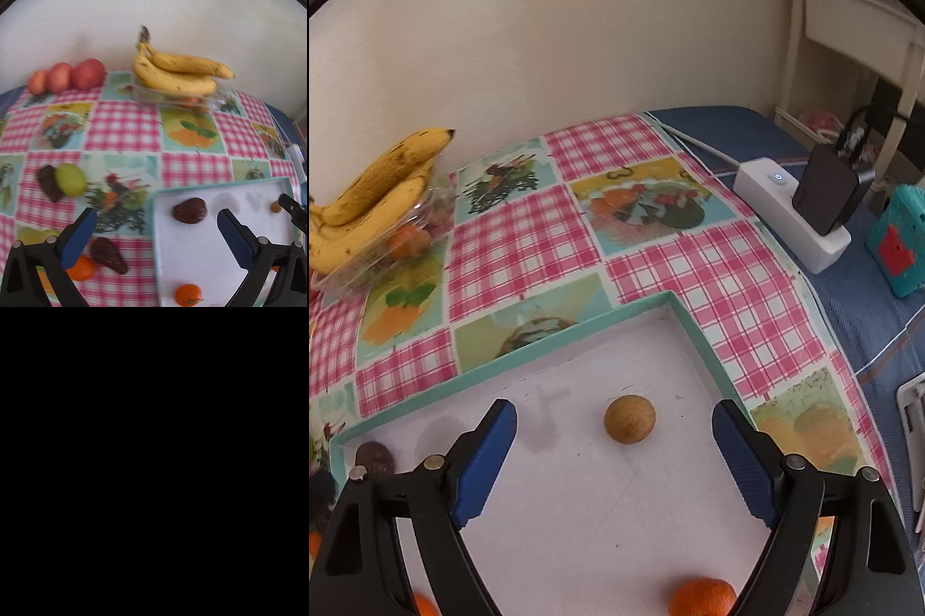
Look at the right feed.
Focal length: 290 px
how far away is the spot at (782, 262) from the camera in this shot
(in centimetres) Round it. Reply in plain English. Close to 19cm.
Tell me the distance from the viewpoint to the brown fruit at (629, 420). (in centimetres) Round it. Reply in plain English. I'd estimate 13cm.
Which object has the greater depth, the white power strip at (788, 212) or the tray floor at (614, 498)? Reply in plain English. It would be the white power strip.
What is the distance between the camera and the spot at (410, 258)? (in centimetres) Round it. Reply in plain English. 23cm, roughly.
